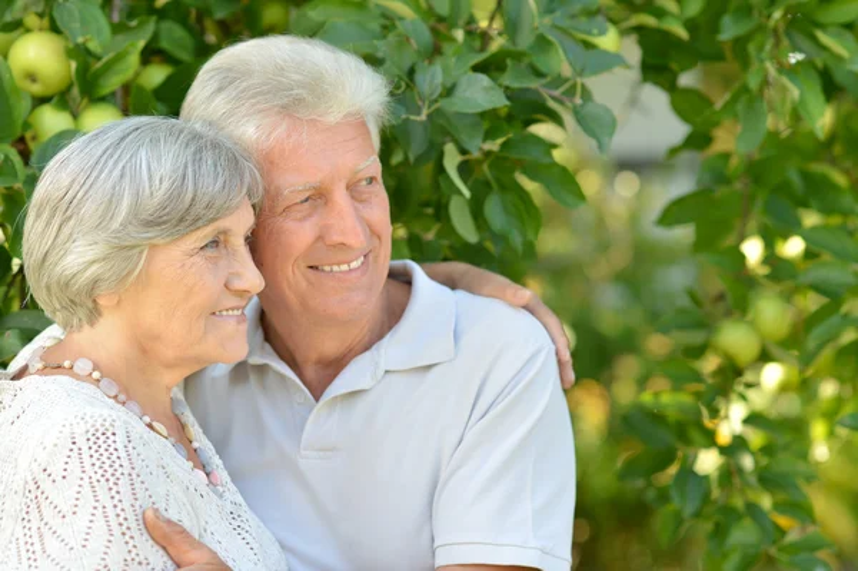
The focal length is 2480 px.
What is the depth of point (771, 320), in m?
4.898
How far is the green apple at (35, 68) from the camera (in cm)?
419.1
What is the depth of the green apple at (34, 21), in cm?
431.2
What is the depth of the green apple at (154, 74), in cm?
447.7
